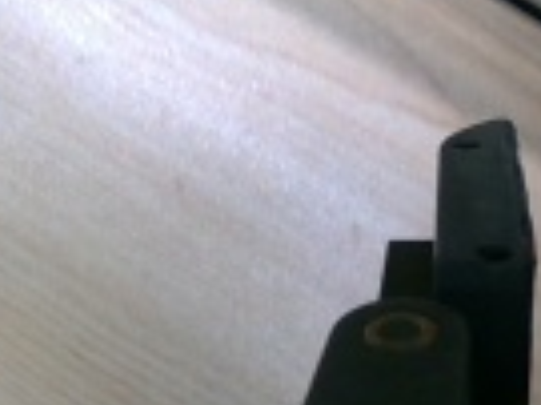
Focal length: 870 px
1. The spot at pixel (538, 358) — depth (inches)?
~6.4 in.
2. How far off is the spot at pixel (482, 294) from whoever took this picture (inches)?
~3.0 in.
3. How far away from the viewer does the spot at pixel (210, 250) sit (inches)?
~6.9 in.
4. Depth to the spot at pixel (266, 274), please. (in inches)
~6.8 in.
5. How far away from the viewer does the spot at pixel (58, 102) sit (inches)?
~7.0 in.
